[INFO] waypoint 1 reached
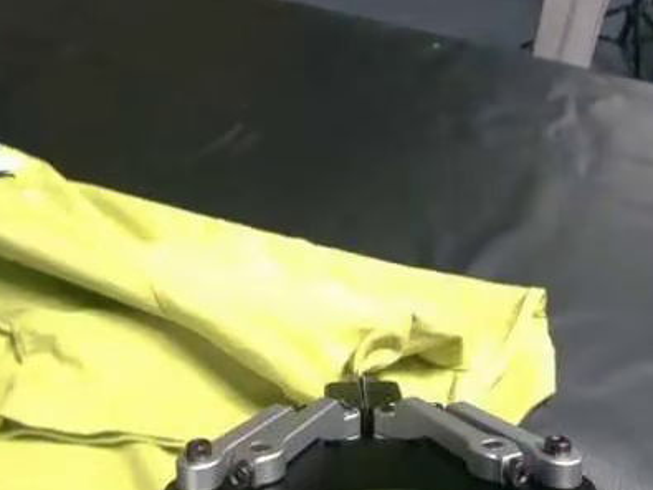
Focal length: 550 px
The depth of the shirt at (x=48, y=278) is 0.307 meters.
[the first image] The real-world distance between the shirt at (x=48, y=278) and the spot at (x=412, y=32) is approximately 0.405 meters.
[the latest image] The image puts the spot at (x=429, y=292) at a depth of 0.298 meters.
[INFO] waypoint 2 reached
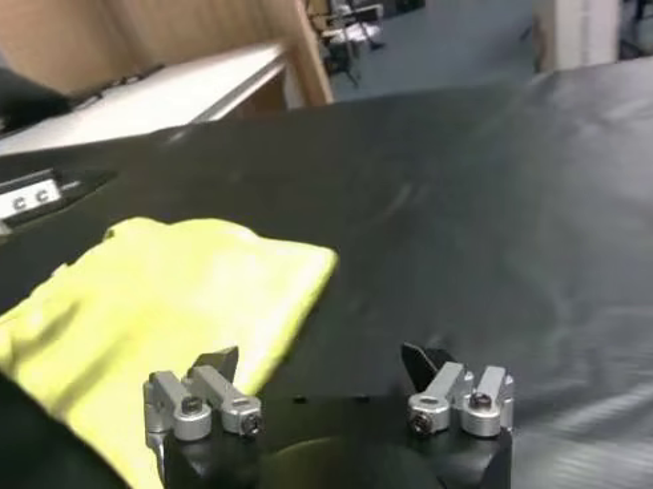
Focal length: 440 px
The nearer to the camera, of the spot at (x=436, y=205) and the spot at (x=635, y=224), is the spot at (x=635, y=224).
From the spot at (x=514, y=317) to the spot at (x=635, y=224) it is 0.114 meters.
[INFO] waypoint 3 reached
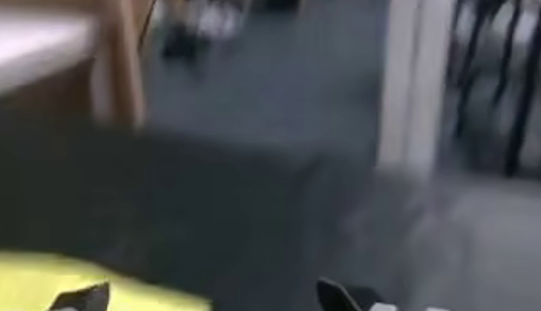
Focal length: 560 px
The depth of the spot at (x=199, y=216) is 0.387 meters.
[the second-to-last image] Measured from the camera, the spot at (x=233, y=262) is 0.323 meters away.
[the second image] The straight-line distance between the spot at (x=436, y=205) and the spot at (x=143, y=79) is 1.527 meters.
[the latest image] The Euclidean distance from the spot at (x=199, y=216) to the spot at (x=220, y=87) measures 2.002 meters.
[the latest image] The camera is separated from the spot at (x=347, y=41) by 2.701 meters.
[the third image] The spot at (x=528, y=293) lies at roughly 0.332 meters from the camera.
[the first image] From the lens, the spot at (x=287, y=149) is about 0.409 meters away.
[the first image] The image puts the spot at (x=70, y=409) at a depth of 0.266 meters.
